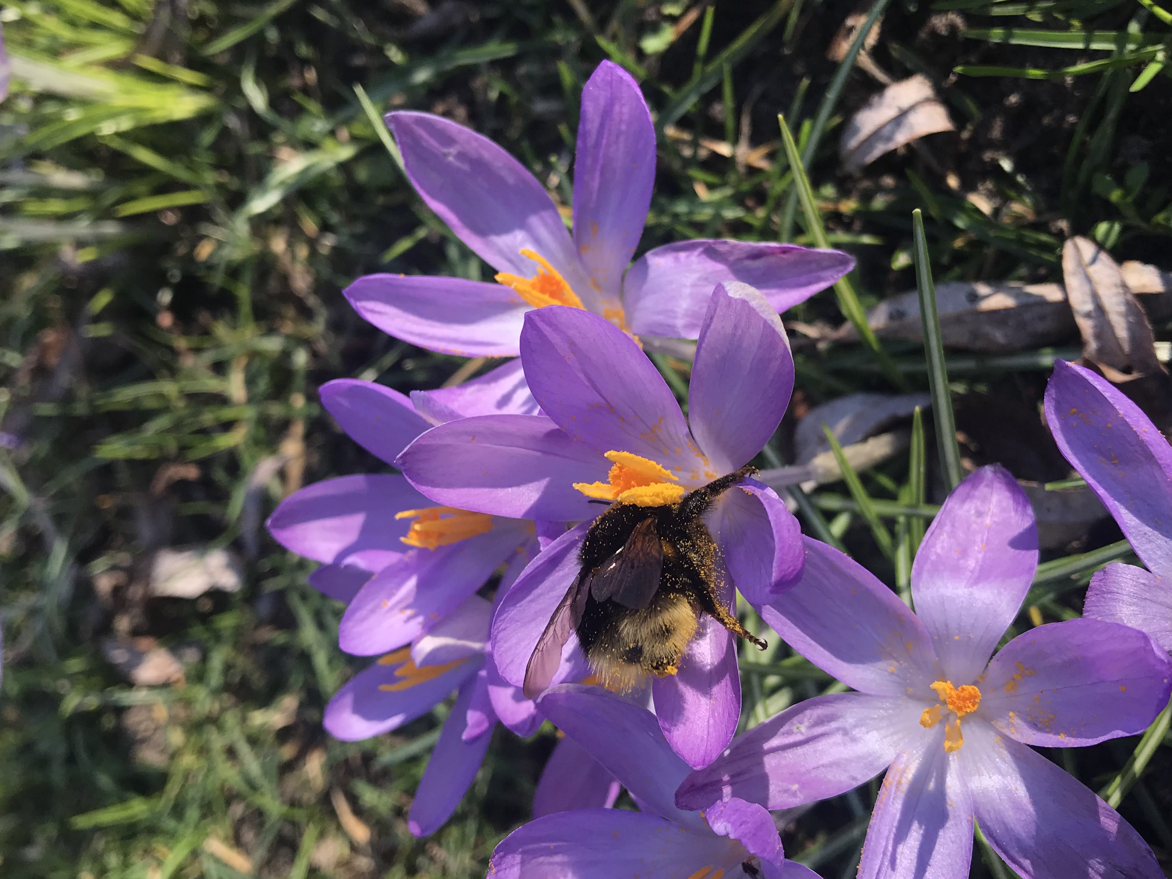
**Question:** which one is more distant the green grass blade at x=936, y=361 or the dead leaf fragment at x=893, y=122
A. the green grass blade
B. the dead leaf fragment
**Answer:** B. the dead leaf fragment

